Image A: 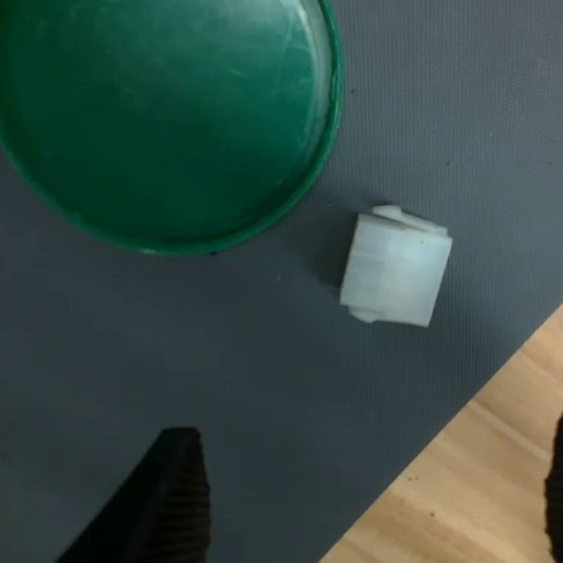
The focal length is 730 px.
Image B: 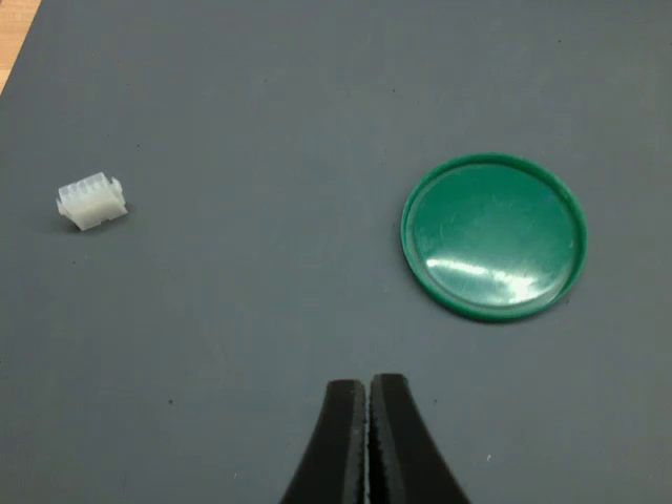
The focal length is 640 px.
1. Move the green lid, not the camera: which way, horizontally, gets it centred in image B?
left
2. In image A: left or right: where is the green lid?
left
